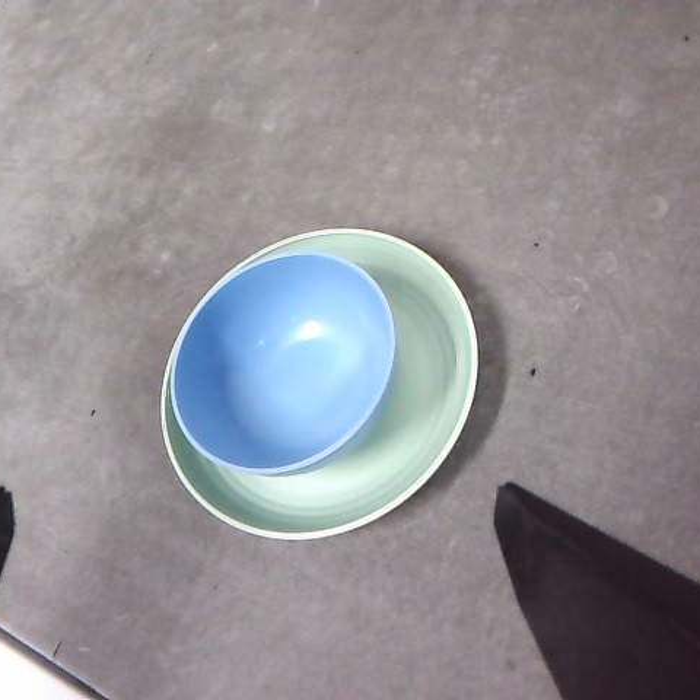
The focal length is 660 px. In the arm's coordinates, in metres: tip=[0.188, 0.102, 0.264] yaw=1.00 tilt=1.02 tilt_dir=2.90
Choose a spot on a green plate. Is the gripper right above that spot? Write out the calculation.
Green plate: at (366, 480)
Where the gripper would land: (495, 664)
Gap right in the image: about -0.050 m
Gap up in the image: about 0.095 m
Image right, in the arm's axes = (cos(yaw), sin(yaw)) = (cos(1.00), sin(1.00)) = (0.540, 0.841)
Image up, in the arm's axes = (-sin(yaw), cos(yaw)) = (-0.841, 0.540)
Move = gap right * image right + gap up * image up = -0.050 * (0.540, 0.841) + 0.095 * (-0.841, 0.540) = (-0.107, 0.009) m
Target = tip + move = (0.188, 0.102) + (-0.107, 0.009) = (0.081, 0.111) m
Distance to move = sqrt((-0.107)^2 + 0.009^2) = 0.107 m
Lined up (within 0.02 m)? 0.107 >= 0.02, so no
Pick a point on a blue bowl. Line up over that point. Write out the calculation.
Blue bowl: at (286, 350)
Where the gripper would land: (495, 664)
Gap right in the image: about -0.092 m
Gap up in the image: about 0.186 m
Image right, in the arm's axes = (cos(yaw), sin(yaw)) = (cos(1.00), sin(1.00)) = (0.540, 0.841)
Image up, in the arm's axes = (-sin(yaw), cos(yaw)) = (-0.841, 0.540)
Move = gap right * image right + gap up * image up = -0.092 * (0.540, 0.841) + 0.186 * (-0.841, 0.540) = (-0.206, 0.023) m
Target = tip + move = (0.188, 0.102) + (-0.206, 0.023) = (-0.018, 0.125) m
Distance to move = sqrt((-0.206)^2 + 0.023^2) = 0.207 m
Lined up to begin with (within 0.02 m)? 0.207 >= 0.02, so no
